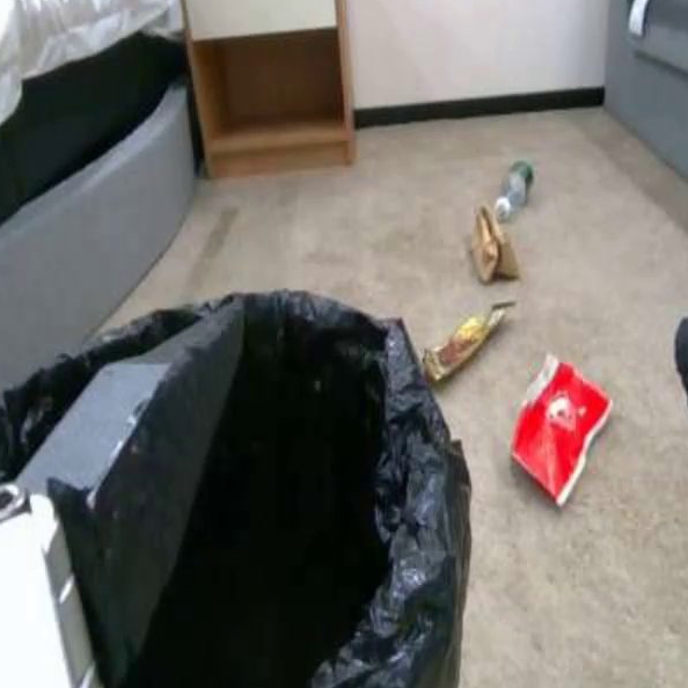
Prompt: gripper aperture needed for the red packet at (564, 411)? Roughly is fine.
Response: Looks like 3 inches.

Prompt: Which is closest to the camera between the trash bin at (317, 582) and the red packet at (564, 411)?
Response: the trash bin

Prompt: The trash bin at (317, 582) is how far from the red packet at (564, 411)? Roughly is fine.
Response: That's roughly 15 inches.

